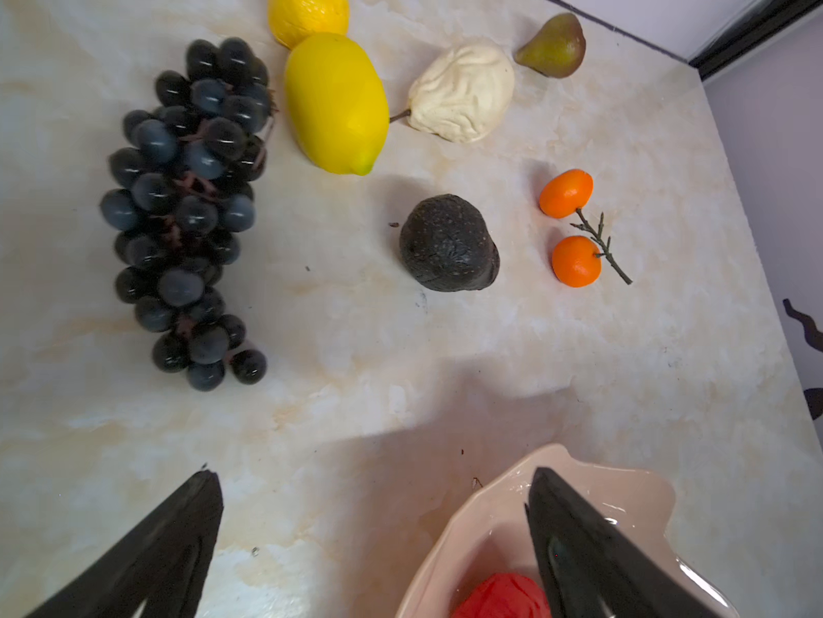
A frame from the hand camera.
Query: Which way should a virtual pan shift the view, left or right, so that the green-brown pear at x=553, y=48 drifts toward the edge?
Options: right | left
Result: left
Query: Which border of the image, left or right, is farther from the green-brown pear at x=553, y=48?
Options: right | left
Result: left
